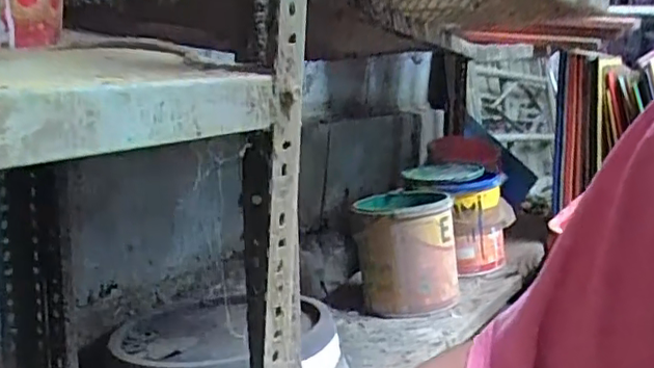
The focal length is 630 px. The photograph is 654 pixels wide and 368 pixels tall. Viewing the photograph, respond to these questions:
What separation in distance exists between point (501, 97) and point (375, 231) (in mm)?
1369

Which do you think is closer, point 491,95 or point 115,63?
point 115,63

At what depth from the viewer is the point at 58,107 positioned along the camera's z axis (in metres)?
0.297

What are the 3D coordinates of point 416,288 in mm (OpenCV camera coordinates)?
(156, 181, 1088)

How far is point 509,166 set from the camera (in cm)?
191.1

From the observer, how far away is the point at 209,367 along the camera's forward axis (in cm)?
73.8

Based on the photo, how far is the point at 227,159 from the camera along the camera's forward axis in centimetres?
43.2

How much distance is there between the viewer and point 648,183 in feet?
0.893

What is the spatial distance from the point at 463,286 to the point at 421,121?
773 mm

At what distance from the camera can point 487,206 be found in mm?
1321

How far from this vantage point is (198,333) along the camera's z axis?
2.880 ft

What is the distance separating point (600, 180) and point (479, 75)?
181.1 cm

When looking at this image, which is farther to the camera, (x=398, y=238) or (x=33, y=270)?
(x=398, y=238)

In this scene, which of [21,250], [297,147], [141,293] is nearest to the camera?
[297,147]

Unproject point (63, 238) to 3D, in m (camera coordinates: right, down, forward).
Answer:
(-0.309, 0.064, 0.737)

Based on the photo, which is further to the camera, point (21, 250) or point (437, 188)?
point (437, 188)

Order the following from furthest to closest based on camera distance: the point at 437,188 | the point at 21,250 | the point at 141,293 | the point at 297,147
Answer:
the point at 437,188, the point at 141,293, the point at 21,250, the point at 297,147

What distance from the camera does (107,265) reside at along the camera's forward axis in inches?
40.90

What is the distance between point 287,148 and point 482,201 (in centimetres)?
92.7

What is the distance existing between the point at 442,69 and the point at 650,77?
2.433 ft

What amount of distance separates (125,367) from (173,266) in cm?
32.4

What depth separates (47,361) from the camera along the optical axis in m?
0.743

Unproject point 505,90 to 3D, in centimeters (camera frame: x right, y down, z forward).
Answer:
(65.2, -34.0, 229.3)
